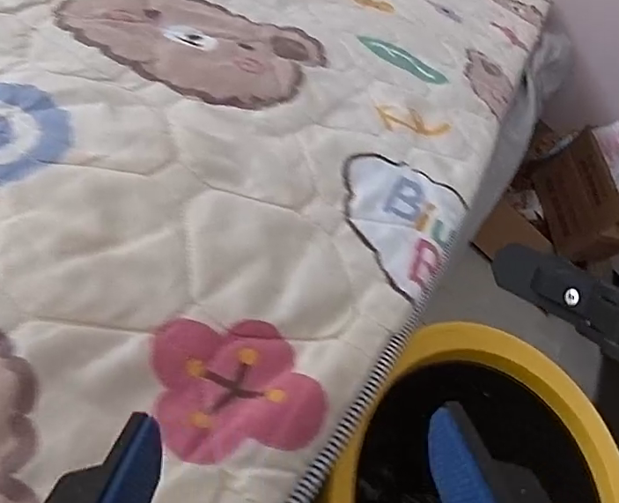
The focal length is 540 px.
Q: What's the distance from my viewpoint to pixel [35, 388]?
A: Depth: 18.8 cm.
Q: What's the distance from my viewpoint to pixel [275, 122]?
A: Depth: 38.2 cm.
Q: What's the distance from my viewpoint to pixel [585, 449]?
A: Depth: 36.6 cm.
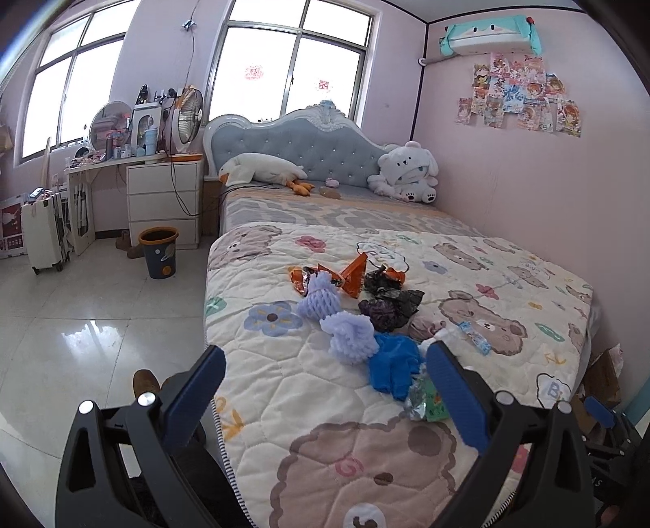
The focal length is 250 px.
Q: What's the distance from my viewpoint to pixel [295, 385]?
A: Depth: 25.5 cm.
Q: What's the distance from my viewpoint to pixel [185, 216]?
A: Depth: 158.9 cm.
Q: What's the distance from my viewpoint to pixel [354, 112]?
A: Depth: 215.3 cm.
